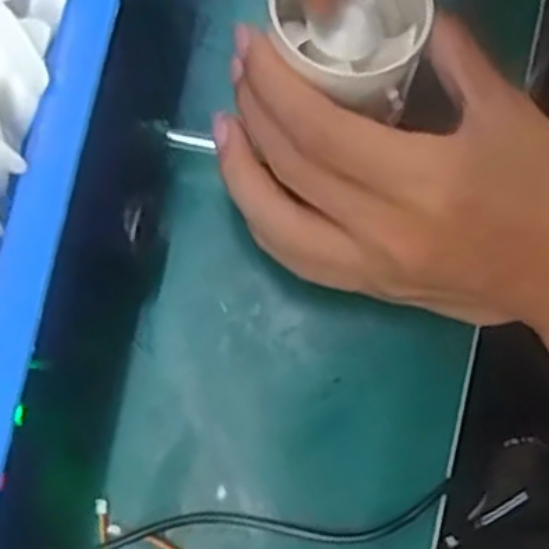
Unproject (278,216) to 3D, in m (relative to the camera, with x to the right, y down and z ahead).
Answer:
(0.002, -0.019, 0.276)

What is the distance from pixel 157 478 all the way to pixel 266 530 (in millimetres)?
44

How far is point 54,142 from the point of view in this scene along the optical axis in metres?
0.23

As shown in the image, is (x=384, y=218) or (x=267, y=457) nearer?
(x=384, y=218)

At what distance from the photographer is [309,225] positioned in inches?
10.83

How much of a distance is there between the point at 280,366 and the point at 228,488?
49 mm

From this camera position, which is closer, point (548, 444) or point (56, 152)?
point (56, 152)

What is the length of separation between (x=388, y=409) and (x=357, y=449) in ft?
0.06

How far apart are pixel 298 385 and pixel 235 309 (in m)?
0.04

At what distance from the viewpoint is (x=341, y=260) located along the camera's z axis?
0.28 m

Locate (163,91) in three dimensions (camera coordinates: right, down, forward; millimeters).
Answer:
(-42, -70, 323)

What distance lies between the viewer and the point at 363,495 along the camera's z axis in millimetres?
297

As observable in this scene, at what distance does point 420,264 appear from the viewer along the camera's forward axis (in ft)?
0.88

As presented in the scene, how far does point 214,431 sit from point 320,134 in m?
0.12

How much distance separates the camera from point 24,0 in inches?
10.06

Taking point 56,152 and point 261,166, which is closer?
point 56,152

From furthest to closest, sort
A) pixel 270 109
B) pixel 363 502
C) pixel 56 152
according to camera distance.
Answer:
1. pixel 363 502
2. pixel 270 109
3. pixel 56 152

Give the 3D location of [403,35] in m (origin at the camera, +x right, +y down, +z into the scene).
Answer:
(0.043, -0.078, 0.271)

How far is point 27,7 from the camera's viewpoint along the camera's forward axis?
10.05 inches

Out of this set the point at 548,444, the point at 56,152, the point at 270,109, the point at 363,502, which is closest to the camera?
the point at 56,152

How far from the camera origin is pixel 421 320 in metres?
0.31

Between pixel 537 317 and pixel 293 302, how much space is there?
9.1cm

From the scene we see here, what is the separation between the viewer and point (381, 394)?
12.12 inches
